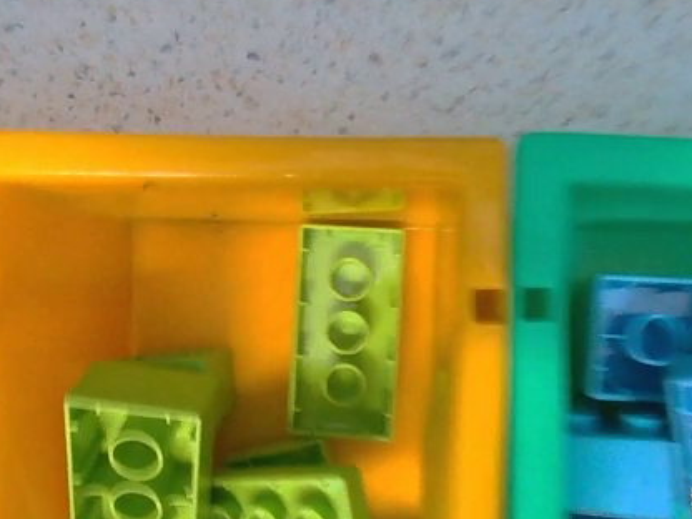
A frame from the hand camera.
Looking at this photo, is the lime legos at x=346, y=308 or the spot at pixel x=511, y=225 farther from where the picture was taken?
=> Looks like the lime legos at x=346, y=308.
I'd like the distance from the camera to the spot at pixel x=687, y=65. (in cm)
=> Somewhere near 20.8 cm.
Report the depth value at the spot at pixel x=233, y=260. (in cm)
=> Estimated at 21.3 cm.
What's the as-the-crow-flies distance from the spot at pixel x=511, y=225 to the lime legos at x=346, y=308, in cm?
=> Around 7.9 cm, point to point.
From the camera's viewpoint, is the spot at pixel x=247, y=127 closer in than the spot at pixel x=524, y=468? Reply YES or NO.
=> NO.
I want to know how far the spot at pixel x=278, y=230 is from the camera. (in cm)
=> Its depth is about 21.2 cm.
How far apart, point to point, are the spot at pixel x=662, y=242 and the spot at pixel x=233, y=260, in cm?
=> Just about 13.5 cm.
